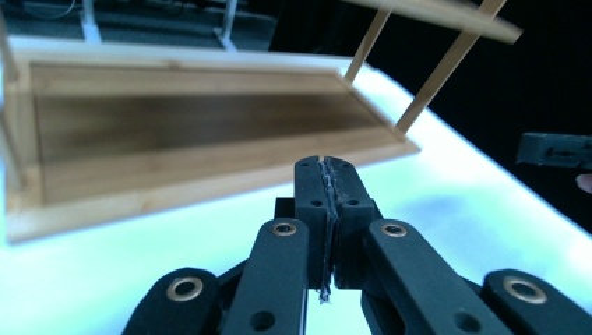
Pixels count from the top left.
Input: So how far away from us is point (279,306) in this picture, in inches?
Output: The distance between the lens and point (279,306) is 2.0 in.
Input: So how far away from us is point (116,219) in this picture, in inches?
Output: The distance between the lens and point (116,219) is 8.8 in.
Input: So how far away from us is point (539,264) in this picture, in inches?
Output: The distance between the lens and point (539,264) is 14.6 in.
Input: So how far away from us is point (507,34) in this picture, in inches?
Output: The distance between the lens and point (507,34) is 12.8 in.
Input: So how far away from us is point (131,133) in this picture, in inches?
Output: The distance between the lens and point (131,133) is 11.3 in.
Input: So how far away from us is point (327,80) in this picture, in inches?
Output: The distance between the lens and point (327,80) is 20.8 in.
